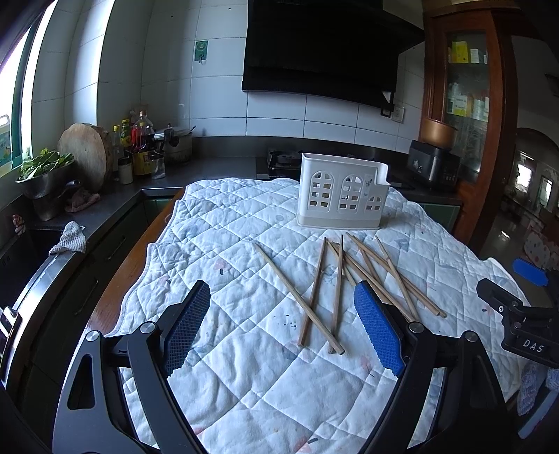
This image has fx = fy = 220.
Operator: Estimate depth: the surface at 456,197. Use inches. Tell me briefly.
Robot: Around 35.6 in.
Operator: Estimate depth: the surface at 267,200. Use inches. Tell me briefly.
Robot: Around 21.7 in.
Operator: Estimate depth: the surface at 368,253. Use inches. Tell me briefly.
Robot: Around 14.4 in.
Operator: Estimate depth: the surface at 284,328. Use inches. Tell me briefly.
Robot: Around 9.0 in.
